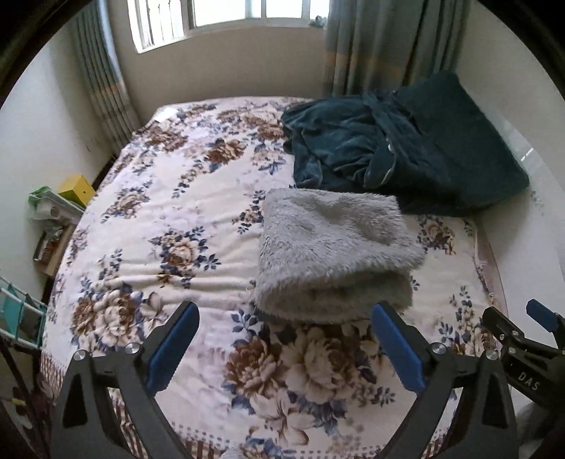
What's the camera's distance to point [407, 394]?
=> about 39.4 centimeters
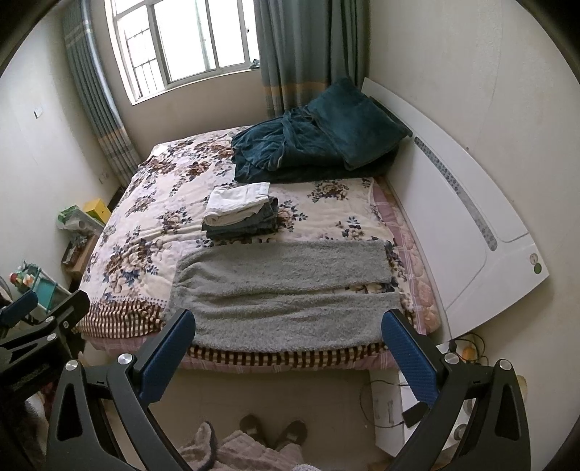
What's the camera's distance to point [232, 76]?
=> about 147.6 centimeters
